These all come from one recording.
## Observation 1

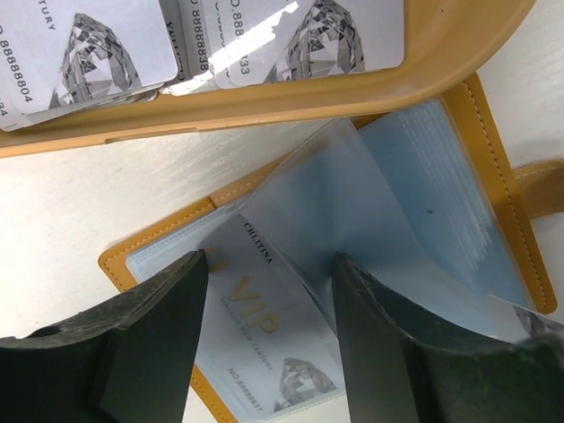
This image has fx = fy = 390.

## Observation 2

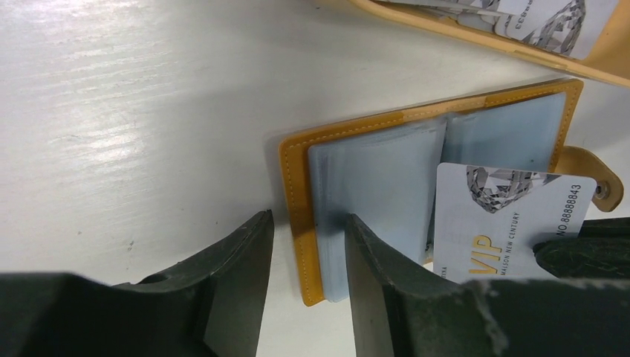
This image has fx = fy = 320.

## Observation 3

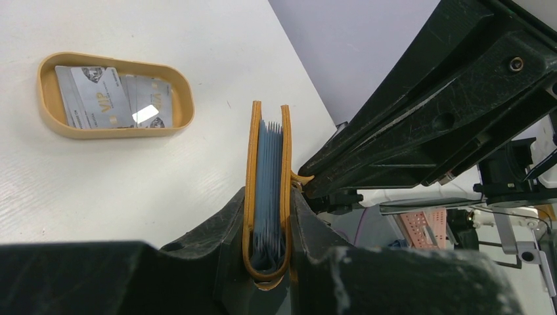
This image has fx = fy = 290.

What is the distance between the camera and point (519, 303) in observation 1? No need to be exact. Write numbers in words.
Fourteen centimetres

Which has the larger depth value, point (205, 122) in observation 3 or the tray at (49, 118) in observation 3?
Point (205, 122) in observation 3

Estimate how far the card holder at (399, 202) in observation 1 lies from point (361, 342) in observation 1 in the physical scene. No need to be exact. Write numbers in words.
Six centimetres

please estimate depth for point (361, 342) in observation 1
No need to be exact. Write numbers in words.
Nine centimetres

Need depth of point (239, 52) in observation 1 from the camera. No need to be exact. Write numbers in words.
Twelve centimetres

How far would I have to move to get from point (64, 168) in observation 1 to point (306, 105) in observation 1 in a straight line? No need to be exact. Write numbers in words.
Eleven centimetres

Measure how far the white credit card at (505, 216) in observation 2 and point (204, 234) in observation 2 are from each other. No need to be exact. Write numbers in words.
Thirteen centimetres

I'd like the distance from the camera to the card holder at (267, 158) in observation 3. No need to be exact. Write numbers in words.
Twelve centimetres

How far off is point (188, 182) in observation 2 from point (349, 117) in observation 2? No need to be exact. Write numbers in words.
Seven centimetres

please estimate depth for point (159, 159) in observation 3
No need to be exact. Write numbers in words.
Forty-four centimetres

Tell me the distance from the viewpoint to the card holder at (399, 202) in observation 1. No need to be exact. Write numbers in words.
Thirteen centimetres

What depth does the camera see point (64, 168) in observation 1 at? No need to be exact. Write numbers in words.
Fifteen centimetres

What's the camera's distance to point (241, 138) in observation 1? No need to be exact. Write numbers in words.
Fourteen centimetres

